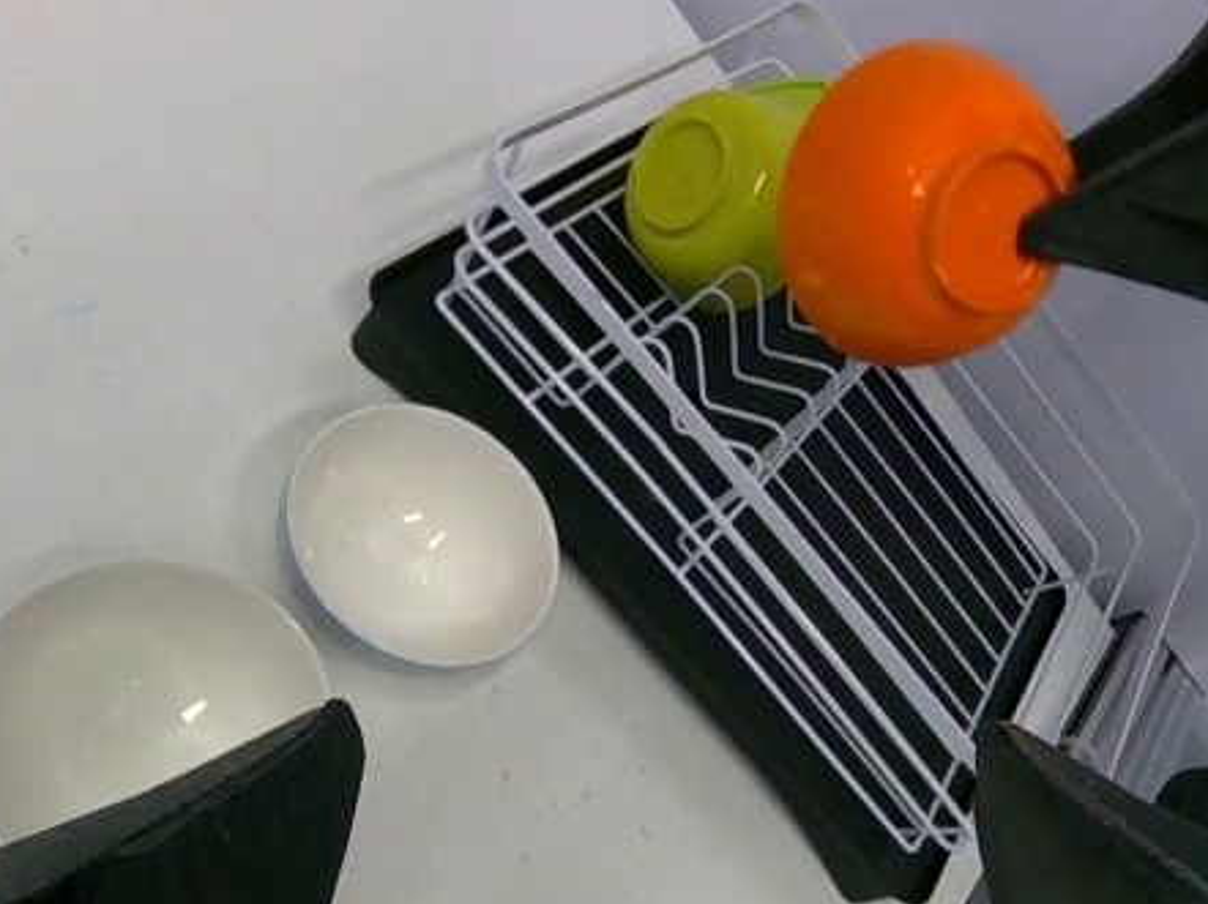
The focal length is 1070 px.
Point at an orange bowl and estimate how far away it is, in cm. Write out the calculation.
Pixel: (925, 154)
Endpoints: (890, 365), (956, 44)
Span in the image = √((956 − 890)² + (365 − 44)²) = 328 px
Actual span ≈ 10.9 cm
Distance from the camera = focal length × actual span / span in the image = 1070 × 10.9 / 328 = 35.6 cm
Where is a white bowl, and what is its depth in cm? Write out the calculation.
Pixel: (422, 536)
Endpoints: (320, 433), (525, 638)
Span in the image = √((525 − 320)² + (638 − 433)²) = 290 px
Actual span ≈ 11.8 cm
Distance from the camera = focal length × actual span / span in the image = 1070 × 11.8 / 290 = 43.5 cm
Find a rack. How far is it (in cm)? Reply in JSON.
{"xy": [870, 525], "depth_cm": 62.7}
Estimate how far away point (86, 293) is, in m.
0.451
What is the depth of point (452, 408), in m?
0.504
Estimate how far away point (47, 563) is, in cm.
40.8
